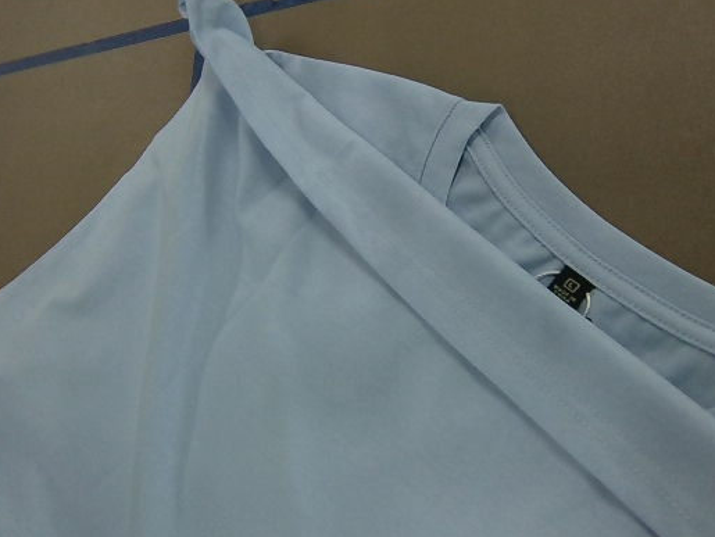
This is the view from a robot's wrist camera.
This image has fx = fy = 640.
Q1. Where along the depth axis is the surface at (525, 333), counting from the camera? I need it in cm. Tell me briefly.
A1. 26.9 centimeters or so.

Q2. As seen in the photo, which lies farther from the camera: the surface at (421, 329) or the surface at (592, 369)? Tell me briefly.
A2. Probably the surface at (421, 329).

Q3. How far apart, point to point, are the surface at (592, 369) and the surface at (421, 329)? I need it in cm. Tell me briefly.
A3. Roughly 7.6 centimeters in a straight line.

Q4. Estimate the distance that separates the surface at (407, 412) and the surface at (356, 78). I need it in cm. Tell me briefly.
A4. Looks like 17.3 centimeters.

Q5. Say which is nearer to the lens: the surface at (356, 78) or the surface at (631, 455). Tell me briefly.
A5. Should be the surface at (631, 455).

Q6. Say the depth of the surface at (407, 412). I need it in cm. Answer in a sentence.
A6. It's 28.8 centimeters away.

